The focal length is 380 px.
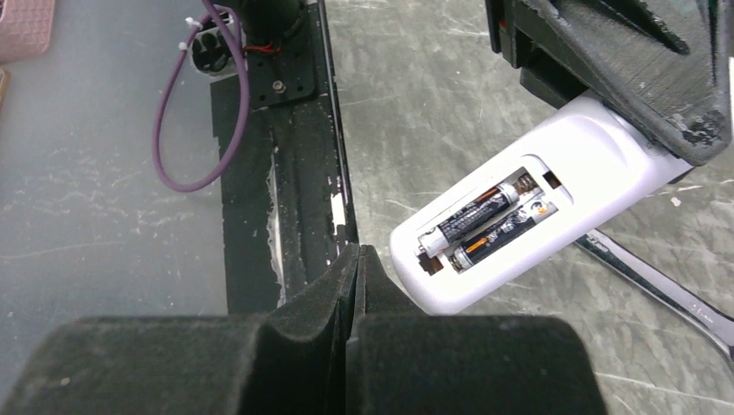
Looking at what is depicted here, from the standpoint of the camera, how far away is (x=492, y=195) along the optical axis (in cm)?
14.0

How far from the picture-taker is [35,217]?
1.321ft

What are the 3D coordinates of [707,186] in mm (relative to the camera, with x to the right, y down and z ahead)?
(260, -15, 289)

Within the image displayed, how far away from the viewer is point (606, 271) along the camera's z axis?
0.944ft

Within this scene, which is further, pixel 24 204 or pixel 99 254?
pixel 24 204

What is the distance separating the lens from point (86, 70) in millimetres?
442

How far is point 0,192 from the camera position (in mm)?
421

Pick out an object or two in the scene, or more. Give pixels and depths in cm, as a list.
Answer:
- remote control (597,156): 13.3 cm
- black base rail (295,147): 36.3 cm

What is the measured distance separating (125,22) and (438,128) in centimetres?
40.5

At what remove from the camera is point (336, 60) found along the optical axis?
38.3 centimetres

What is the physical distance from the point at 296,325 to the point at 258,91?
353 millimetres

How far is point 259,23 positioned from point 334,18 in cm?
8.2

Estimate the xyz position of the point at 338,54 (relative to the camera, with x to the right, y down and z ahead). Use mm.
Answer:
(-37, -156, 384)

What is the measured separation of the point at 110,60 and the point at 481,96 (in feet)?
1.398

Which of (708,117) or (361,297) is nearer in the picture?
(361,297)

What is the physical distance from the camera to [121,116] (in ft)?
1.357

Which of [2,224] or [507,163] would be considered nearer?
[507,163]

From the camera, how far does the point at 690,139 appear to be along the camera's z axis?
116 millimetres
